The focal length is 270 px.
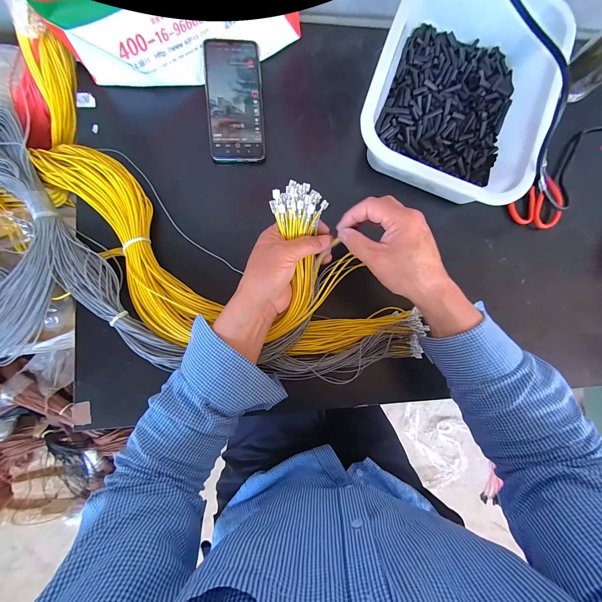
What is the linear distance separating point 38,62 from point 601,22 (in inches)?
35.38

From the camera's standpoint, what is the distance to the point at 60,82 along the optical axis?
370 mm

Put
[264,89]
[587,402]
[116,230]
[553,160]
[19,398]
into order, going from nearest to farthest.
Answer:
[116,230]
[264,89]
[553,160]
[19,398]
[587,402]

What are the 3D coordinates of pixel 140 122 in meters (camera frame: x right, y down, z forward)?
(-0.234, -0.260, 0.387)

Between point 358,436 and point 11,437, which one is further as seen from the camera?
point 11,437

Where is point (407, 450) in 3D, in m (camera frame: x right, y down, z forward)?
(0.406, 0.570, 1.011)

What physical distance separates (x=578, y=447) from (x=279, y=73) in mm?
581

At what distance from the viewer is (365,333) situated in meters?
0.375

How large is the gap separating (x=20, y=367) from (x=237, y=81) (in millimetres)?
926

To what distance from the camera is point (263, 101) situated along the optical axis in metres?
0.393

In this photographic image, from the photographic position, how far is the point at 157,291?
34.1 centimetres

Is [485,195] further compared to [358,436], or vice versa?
[358,436]

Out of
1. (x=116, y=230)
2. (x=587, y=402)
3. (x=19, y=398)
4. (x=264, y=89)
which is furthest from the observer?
(x=587, y=402)

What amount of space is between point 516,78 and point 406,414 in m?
0.996

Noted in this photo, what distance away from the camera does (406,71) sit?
401mm

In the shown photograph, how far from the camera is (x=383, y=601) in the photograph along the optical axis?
0.315 meters

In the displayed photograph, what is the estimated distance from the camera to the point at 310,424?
452 millimetres

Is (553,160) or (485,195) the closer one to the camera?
(485,195)

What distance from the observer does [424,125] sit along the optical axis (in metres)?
0.404

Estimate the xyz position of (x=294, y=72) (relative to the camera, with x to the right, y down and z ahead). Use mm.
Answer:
(-10, -343, 399)

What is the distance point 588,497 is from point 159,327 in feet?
1.552

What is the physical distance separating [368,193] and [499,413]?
1.140ft

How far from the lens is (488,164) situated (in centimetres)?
40.5
